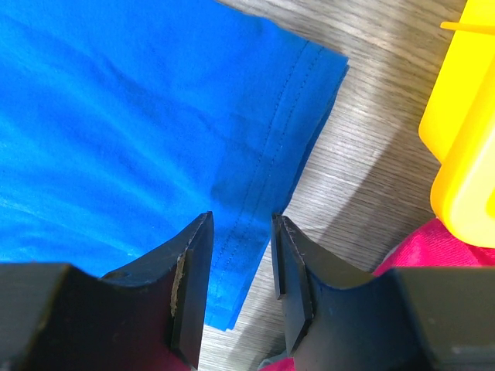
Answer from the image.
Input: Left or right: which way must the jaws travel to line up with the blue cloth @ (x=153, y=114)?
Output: left
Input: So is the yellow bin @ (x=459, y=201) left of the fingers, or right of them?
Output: right
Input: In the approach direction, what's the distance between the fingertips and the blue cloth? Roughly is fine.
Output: 4 cm
